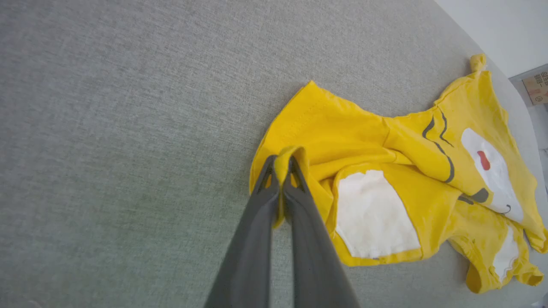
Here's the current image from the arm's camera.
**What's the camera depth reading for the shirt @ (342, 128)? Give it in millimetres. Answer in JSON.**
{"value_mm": 152}

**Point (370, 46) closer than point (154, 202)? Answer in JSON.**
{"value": false}

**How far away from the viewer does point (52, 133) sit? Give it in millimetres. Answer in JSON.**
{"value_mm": 94}

